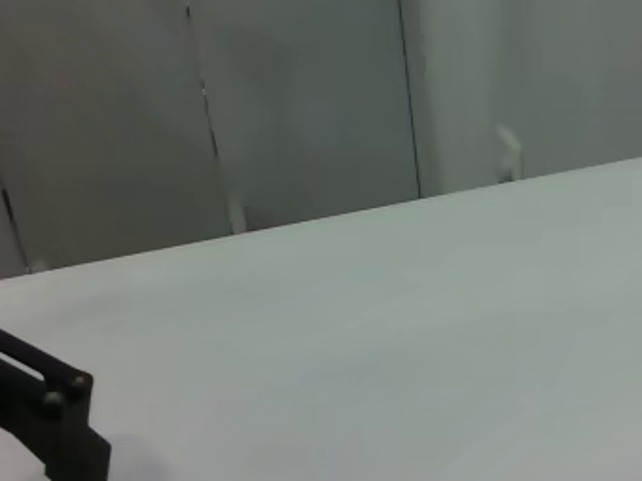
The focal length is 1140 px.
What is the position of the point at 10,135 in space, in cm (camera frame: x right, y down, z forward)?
(-50.6, -17.3, 195.4)

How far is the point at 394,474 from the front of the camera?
0.502 m

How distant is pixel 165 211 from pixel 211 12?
363mm

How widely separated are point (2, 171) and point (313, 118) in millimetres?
523

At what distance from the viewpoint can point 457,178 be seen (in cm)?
185.6

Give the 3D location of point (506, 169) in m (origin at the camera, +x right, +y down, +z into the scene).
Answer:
(0.263, -0.101, 1.610)

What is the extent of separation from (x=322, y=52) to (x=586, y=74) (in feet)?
2.512

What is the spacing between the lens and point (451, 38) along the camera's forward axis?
1710 mm

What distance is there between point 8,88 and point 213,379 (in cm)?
144.1

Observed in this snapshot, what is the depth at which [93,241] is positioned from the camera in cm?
205.7

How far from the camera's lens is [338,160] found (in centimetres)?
205.2

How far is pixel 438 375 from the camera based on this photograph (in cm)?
56.7

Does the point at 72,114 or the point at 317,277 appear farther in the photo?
the point at 72,114

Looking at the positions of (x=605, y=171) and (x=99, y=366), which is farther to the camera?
(x=605, y=171)

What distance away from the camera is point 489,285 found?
64.3 centimetres

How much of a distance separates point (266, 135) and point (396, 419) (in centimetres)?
151.1

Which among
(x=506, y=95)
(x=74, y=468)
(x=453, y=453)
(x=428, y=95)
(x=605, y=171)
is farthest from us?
(x=428, y=95)

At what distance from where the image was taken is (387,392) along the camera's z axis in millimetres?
559

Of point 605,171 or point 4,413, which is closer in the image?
point 4,413

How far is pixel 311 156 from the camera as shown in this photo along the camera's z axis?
204.4 centimetres

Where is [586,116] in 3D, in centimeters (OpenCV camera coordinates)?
(30.5, -14.3, 129.9)

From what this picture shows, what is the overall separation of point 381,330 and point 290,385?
0.212ft

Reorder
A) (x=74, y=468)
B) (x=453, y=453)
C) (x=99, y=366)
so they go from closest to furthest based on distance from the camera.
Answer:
(x=74, y=468) → (x=453, y=453) → (x=99, y=366)
